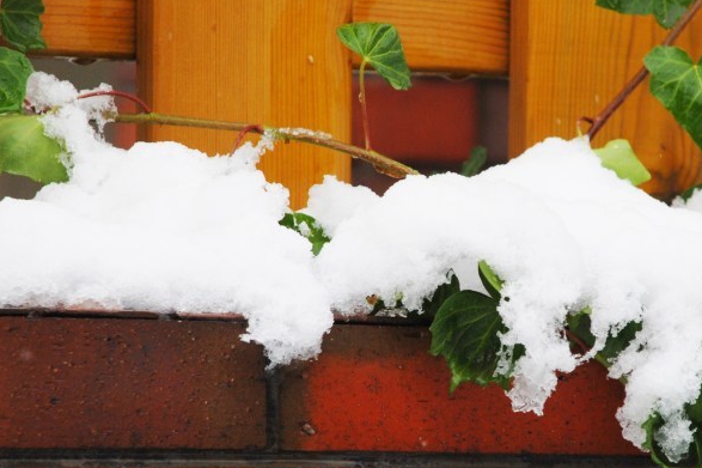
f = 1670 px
### How far back from the lens is the brown vine stem at (280, 135) in centimeters? Just the number.
79.0

